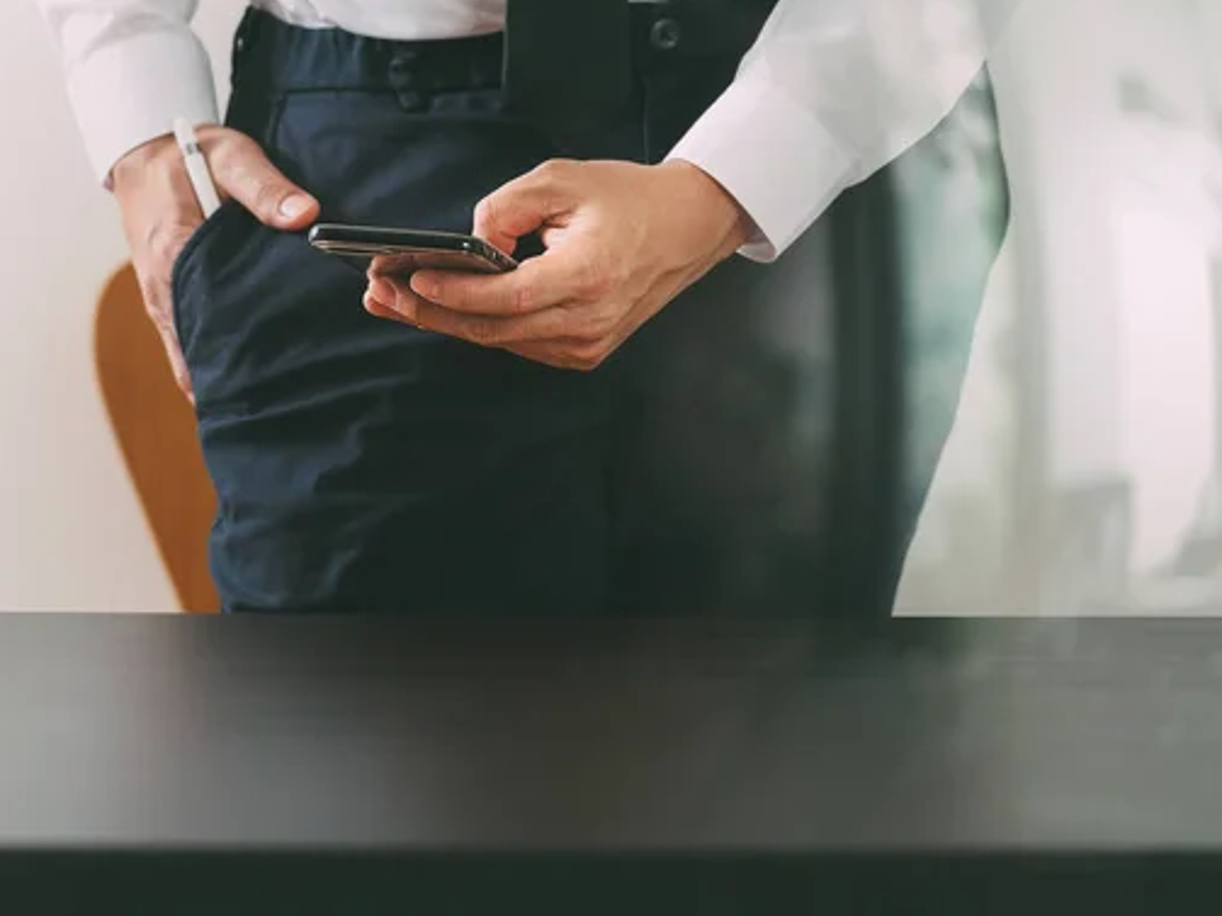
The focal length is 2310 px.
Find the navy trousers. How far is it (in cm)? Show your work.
Position in the image: (472, 419)
Endpoints: (229, 122), (885, 608)
Span in the image = √((885 - 229)² + (608 - 122)²) = 816 px
Real span ≈ 43.9 cm
Depth = focal length × real span / span in the image = 2310 × 43.9 / 816 = 124.3 cm
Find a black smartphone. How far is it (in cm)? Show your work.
Position in the image: (411, 249)
Endpoints: (309, 236), (516, 263)
Span in the image = √((516 - 309)² + (263 - 236)²) = 209 px
Real span ≈ 8.5 cm
Depth = focal length × real span / span in the image = 2310 × 8.5 / 209 = 93.9 cm
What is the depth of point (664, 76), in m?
1.24
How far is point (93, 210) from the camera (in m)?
1.52
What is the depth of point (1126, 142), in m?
1.06
